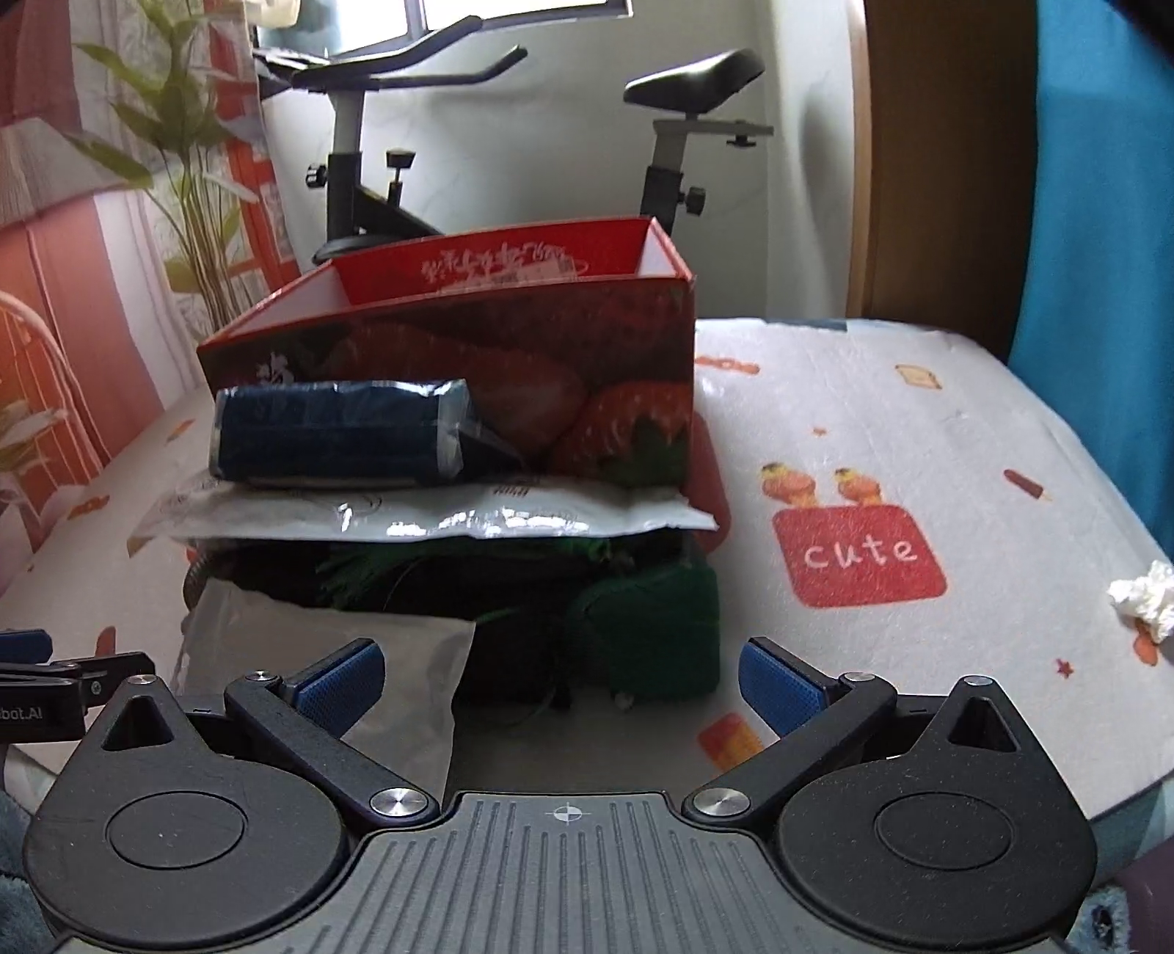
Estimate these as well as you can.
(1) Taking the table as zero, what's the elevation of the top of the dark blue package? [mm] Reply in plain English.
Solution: It reaches 116 mm.
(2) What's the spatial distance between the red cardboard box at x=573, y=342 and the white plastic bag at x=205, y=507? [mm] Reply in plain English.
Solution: Estimated: 204 mm.
